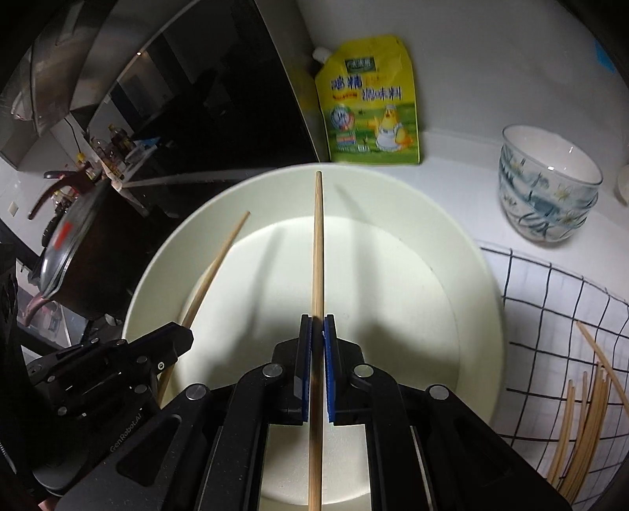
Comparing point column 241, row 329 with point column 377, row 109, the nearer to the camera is point column 241, row 329.
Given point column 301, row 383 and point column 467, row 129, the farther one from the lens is point column 467, row 129.
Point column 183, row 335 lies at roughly 0.14 m from the camera.
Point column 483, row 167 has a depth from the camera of 0.25 m.
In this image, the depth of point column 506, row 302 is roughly 0.16 m.
